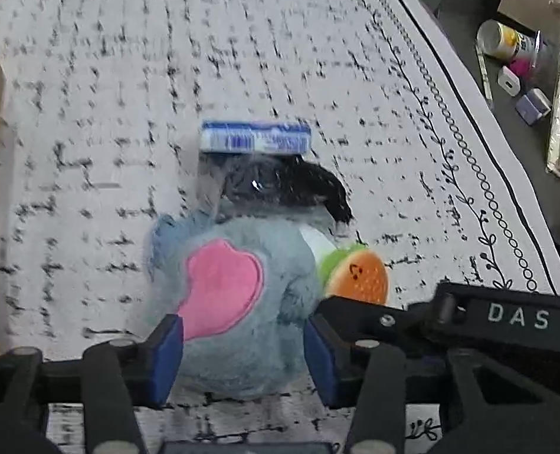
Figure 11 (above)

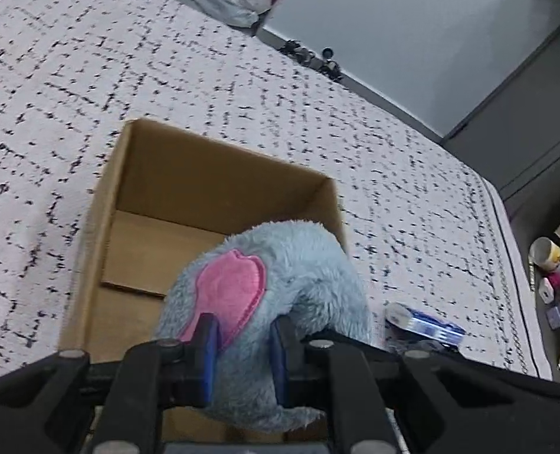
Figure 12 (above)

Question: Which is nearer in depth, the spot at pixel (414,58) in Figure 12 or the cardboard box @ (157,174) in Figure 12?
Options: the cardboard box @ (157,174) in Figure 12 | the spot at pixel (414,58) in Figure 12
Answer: the cardboard box @ (157,174) in Figure 12

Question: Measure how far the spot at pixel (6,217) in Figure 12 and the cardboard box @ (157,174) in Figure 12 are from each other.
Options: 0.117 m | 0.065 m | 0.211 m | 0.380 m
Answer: 0.117 m

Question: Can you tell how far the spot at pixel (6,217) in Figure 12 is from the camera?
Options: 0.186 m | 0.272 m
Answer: 0.272 m

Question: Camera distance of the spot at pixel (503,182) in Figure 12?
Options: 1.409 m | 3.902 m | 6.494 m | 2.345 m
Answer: 1.409 m

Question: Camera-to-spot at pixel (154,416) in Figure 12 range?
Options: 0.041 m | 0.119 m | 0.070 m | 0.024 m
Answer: 0.070 m

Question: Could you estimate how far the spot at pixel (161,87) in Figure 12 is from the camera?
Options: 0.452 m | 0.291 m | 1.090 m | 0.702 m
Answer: 0.452 m

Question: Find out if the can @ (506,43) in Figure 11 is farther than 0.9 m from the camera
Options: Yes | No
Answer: No

